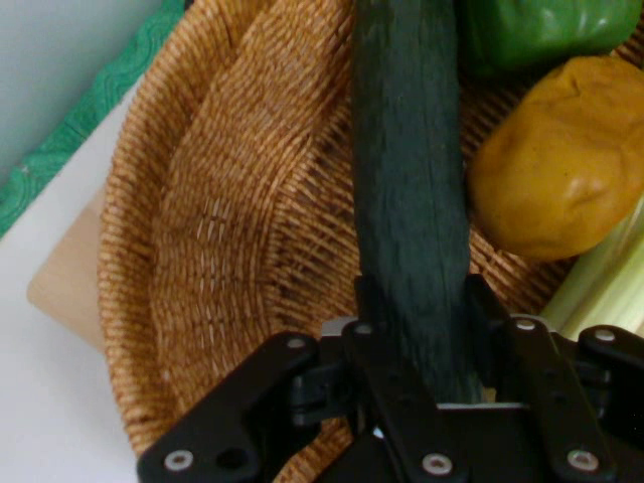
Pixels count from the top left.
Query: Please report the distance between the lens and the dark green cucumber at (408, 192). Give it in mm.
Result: ~198 mm
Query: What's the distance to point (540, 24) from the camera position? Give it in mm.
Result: ~211 mm
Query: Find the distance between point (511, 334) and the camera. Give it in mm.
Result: ~147 mm
